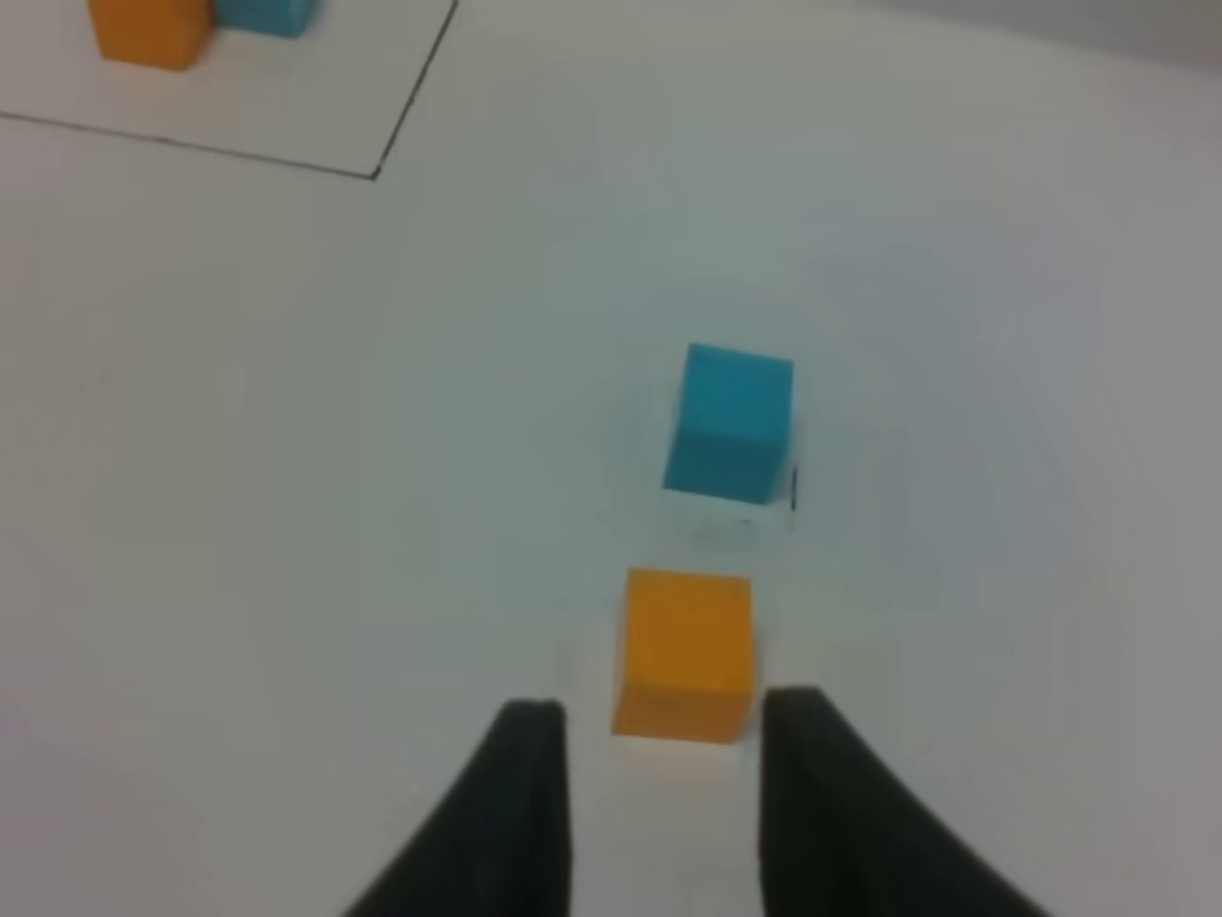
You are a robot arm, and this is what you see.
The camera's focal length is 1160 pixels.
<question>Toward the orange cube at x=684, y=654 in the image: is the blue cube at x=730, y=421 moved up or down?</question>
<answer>down</answer>
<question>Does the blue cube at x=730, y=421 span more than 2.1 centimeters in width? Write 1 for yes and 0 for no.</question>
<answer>1</answer>
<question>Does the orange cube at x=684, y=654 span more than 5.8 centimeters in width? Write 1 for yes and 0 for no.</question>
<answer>0</answer>
